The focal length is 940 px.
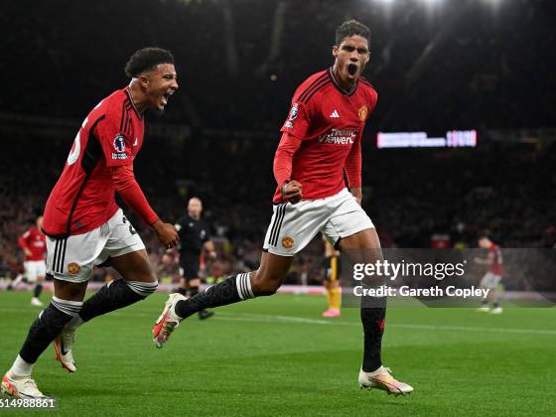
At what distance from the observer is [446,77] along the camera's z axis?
48.0 m

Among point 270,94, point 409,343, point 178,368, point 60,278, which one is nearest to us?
point 60,278

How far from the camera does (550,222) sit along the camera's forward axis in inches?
1779

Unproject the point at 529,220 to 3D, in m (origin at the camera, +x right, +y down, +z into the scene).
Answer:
(12.17, 0.60, 45.48)

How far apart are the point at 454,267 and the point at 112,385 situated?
18416mm

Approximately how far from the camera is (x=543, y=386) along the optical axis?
8.29 metres

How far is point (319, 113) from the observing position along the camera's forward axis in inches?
292

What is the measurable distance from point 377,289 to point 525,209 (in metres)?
40.8

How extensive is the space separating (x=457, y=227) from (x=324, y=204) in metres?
39.4

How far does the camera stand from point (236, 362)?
400 inches

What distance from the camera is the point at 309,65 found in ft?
151

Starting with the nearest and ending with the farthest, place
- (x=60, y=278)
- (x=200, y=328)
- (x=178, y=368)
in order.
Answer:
(x=60, y=278)
(x=178, y=368)
(x=200, y=328)

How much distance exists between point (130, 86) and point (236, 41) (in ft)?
131

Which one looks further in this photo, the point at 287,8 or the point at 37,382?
the point at 287,8

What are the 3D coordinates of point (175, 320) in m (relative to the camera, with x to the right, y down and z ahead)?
(-0.86, 0.93, 7.90)

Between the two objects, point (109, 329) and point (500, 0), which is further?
point (500, 0)

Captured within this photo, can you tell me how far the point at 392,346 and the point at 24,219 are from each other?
31950 millimetres

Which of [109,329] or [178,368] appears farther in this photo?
[109,329]

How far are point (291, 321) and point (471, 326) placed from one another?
337cm

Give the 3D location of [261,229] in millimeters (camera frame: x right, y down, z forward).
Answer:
(-833, 1085, 47948)

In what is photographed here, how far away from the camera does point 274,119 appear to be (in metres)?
51.3

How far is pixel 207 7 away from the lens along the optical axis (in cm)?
4378

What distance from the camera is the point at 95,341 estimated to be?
12.6m
